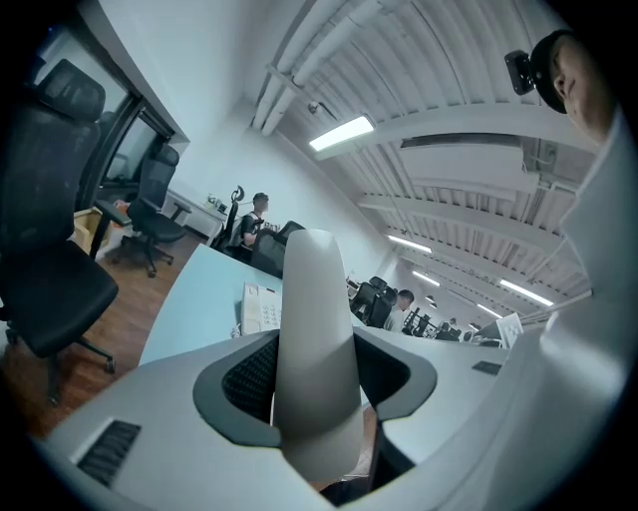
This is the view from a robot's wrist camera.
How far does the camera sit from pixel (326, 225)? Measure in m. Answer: 3.65
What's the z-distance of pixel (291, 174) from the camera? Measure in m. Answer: 2.89
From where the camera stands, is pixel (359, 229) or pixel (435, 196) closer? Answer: pixel (435, 196)
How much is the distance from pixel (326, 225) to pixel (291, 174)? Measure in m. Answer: 1.43
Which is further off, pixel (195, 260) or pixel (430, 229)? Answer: pixel (430, 229)
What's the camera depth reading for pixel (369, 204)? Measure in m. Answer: 3.71
